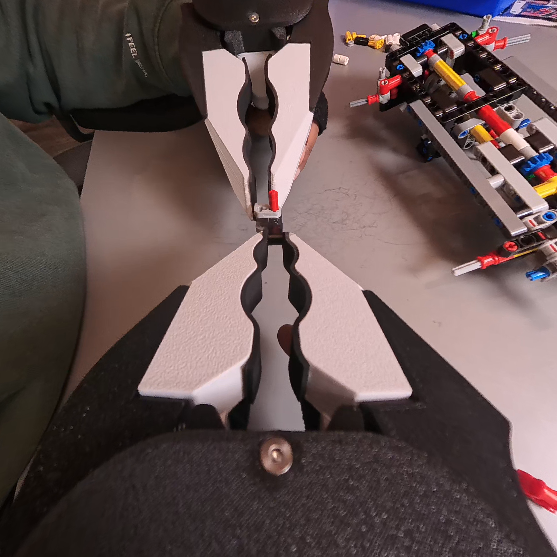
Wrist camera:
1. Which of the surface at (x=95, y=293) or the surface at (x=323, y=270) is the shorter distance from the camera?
surface at (x=323, y=270)
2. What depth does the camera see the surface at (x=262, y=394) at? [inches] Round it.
7
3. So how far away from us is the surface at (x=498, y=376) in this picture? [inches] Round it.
6
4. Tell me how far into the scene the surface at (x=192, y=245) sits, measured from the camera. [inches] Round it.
9
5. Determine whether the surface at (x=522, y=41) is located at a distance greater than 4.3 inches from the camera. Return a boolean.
True
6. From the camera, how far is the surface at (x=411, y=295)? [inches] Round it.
7
